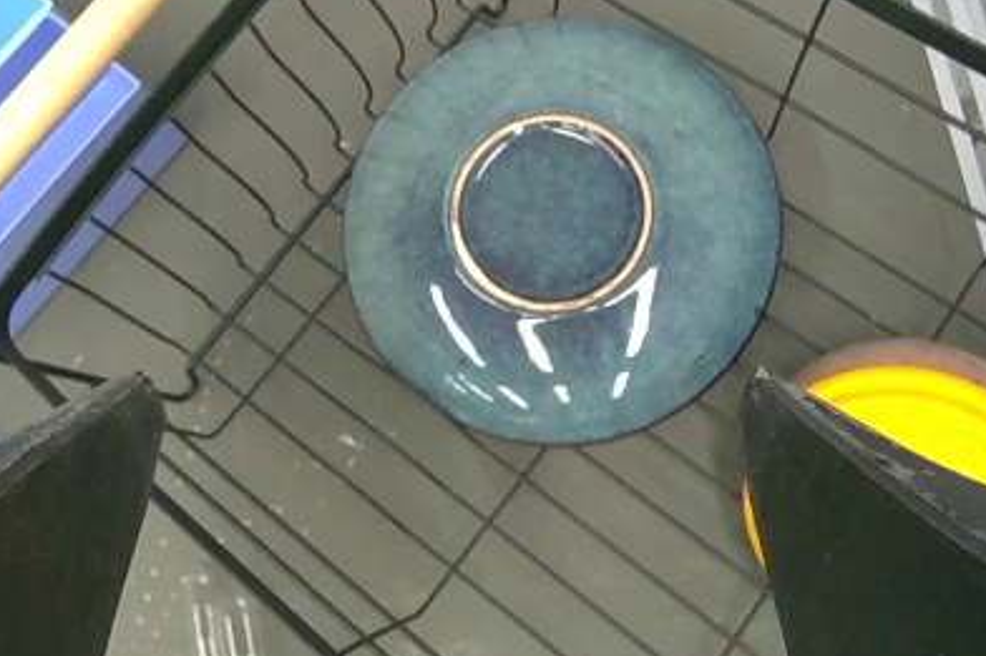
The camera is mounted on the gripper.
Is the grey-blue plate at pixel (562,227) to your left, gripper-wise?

No.

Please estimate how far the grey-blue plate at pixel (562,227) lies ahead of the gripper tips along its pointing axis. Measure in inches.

9in.

